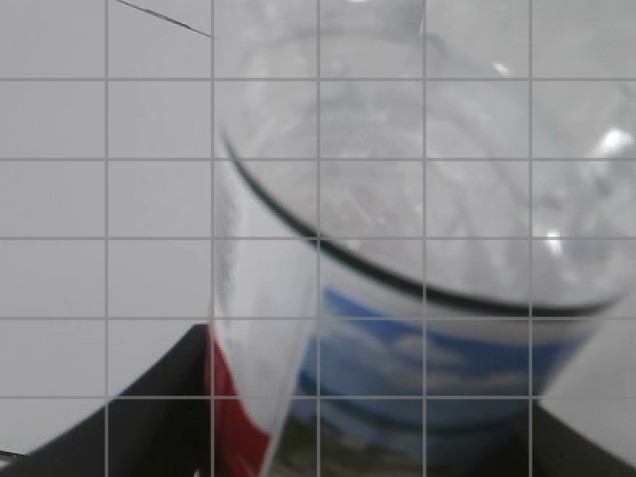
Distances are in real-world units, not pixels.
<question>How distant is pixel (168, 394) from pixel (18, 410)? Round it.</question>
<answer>33cm.</answer>
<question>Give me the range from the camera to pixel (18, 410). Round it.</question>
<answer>34cm.</answer>
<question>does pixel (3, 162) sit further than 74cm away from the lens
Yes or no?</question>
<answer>No.</answer>
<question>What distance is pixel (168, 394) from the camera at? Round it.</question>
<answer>9cm.</answer>
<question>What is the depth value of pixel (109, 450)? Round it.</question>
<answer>7cm.</answer>
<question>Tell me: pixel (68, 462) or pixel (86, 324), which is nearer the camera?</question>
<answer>Pixel (68, 462).</answer>
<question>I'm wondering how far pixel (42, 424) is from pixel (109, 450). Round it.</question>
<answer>34cm.</answer>
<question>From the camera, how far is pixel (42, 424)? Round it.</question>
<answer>35cm.</answer>
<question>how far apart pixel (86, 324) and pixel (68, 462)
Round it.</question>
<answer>32cm.</answer>
